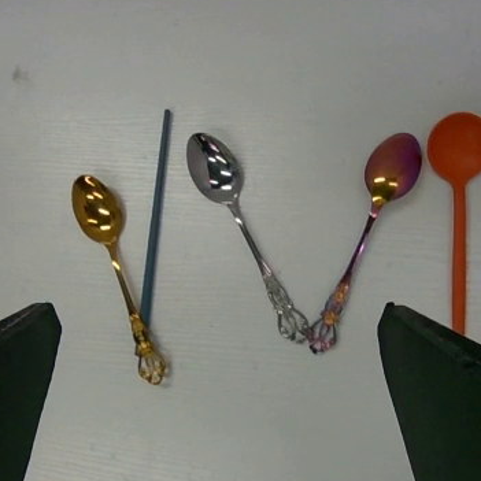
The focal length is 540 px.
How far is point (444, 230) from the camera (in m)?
0.358
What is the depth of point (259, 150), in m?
0.393
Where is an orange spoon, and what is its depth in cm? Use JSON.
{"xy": [461, 139], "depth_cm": 34.8}
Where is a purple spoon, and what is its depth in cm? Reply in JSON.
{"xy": [393, 163], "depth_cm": 35.6}
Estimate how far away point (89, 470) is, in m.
0.398
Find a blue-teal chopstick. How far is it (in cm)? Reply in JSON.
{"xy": [166, 125], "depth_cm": 41.2}
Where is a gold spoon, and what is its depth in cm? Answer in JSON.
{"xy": [99, 211], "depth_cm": 39.9}
